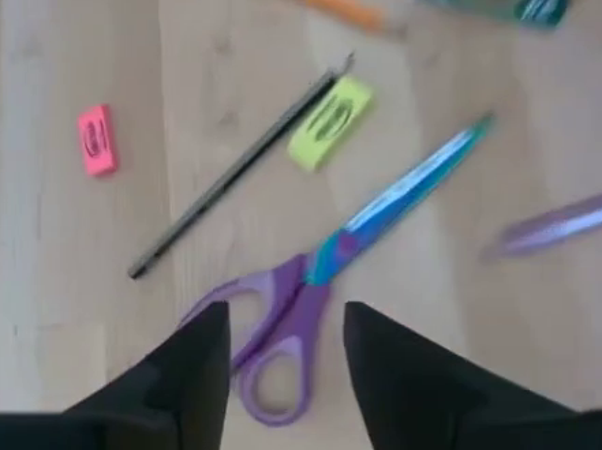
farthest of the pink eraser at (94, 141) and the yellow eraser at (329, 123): The pink eraser.
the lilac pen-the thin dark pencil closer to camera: The lilac pen.
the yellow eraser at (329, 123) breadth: 2.2 centimetres.
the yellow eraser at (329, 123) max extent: 5.2 centimetres.
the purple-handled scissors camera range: 21.3 centimetres.
